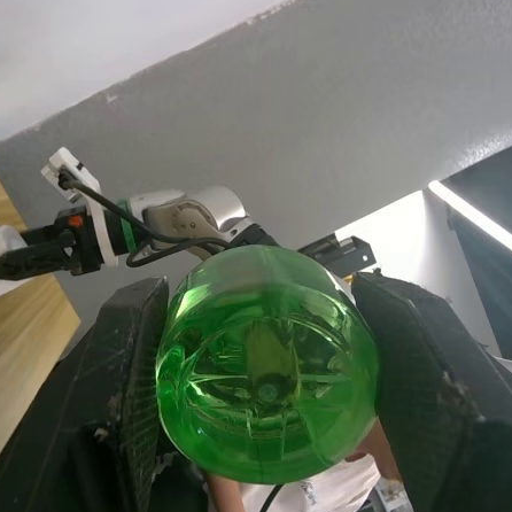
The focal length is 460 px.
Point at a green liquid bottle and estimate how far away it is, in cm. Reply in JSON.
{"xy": [266, 364], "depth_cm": 8.1}
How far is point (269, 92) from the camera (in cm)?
73.0
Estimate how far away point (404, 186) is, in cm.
85.1
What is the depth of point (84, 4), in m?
0.38
